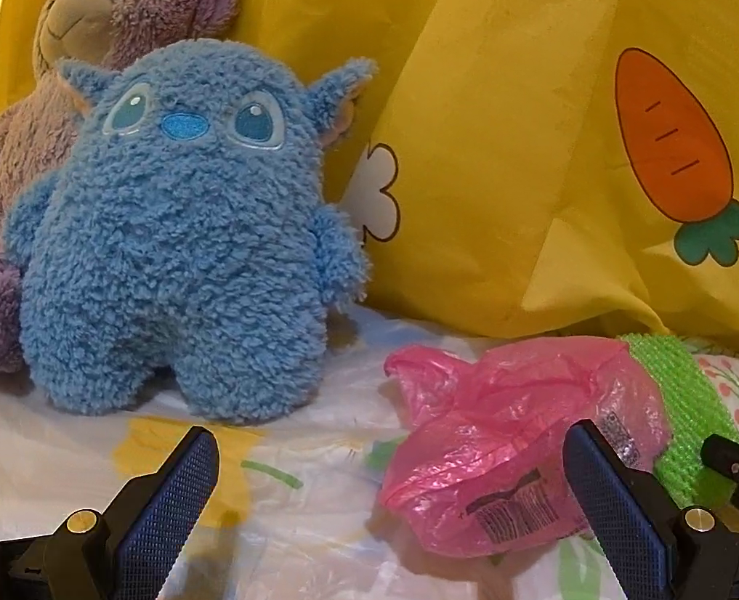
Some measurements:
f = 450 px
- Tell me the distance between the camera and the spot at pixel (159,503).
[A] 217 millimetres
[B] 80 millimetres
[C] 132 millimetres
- B
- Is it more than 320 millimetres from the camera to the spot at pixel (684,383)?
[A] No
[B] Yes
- A
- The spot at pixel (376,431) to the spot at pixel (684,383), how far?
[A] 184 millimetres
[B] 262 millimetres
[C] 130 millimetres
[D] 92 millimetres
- A
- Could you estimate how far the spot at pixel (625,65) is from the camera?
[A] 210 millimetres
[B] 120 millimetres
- A
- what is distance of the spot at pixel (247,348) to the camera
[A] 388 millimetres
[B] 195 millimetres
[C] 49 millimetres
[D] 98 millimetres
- B
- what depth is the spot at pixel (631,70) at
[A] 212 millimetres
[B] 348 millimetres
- A
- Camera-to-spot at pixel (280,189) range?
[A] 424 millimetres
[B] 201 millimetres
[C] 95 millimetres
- B
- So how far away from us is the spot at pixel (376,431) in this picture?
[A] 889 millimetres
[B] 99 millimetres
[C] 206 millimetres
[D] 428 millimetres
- C
